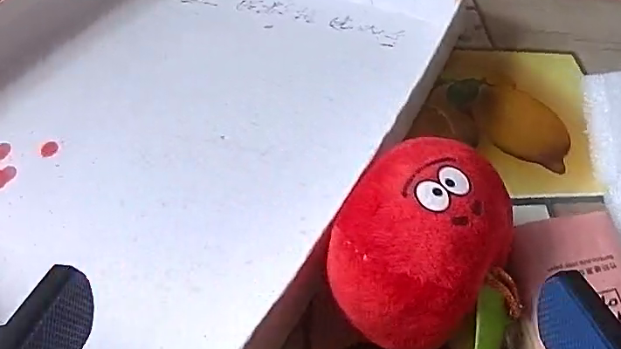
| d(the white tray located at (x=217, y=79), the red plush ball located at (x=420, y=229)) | 17.6 centimeters |
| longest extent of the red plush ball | 6.2 centimeters |
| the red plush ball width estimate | 4.4 centimeters |
